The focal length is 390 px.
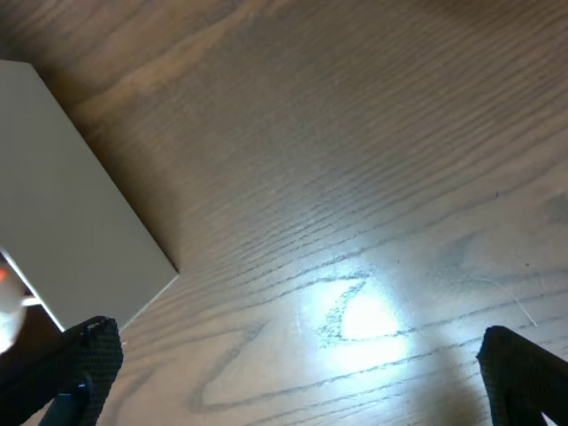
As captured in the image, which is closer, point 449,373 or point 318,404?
point 449,373

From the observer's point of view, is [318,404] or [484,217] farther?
[318,404]

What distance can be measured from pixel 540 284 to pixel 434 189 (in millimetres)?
94

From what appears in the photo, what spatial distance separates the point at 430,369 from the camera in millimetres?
277

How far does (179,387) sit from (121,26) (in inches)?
11.13

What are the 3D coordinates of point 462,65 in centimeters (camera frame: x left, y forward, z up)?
(-10.4, 21.9, 8.6)

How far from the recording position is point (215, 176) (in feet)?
0.88

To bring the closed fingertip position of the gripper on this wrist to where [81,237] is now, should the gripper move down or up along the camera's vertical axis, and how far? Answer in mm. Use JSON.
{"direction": "up", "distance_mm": 20}

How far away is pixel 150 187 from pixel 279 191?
0.10 m

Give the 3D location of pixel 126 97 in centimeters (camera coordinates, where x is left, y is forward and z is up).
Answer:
(10.9, 26.7, 7.9)

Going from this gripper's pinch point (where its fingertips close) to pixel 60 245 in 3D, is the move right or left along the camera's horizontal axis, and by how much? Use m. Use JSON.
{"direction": "left", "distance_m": 0.129}

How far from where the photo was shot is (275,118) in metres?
0.25

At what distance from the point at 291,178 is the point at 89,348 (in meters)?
0.19

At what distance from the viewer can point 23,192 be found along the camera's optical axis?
217 mm

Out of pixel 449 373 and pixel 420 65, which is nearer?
pixel 420 65

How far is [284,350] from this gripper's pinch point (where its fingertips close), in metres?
0.22

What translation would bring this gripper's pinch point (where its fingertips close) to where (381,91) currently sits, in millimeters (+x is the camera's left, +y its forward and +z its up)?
(-57, 137, 109)

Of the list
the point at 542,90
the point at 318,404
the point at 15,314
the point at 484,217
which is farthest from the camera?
the point at 318,404

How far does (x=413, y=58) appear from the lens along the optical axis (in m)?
0.22

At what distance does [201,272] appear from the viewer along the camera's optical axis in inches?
11.56

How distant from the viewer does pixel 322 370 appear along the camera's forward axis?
0.30 m

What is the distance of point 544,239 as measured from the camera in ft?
0.77

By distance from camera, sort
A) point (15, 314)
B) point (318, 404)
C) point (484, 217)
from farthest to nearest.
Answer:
point (318, 404) → point (15, 314) → point (484, 217)

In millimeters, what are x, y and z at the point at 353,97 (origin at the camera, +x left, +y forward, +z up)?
(-43, 236, 72)

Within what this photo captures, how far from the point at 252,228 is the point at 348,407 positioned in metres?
0.16

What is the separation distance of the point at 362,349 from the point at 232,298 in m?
0.10

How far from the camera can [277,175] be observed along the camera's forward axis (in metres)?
0.26
